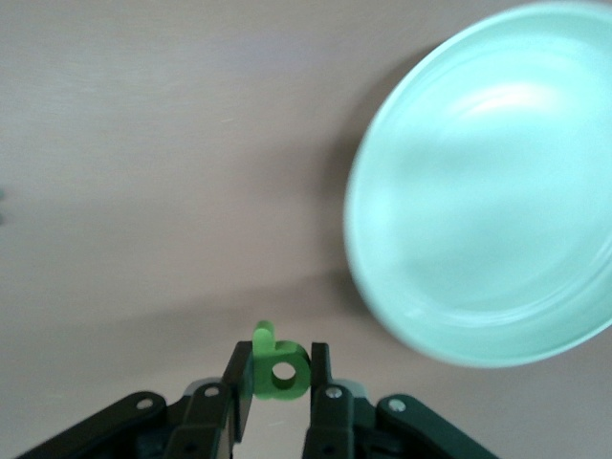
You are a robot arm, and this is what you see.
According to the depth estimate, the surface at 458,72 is 19.1cm from the camera.
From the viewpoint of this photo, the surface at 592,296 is 23.2cm away.
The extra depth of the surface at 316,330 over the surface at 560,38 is 5.5cm.
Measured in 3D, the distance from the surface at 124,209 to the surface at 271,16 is 13.1cm.
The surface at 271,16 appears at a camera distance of 18.7cm.
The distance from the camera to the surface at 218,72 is 19.3cm.
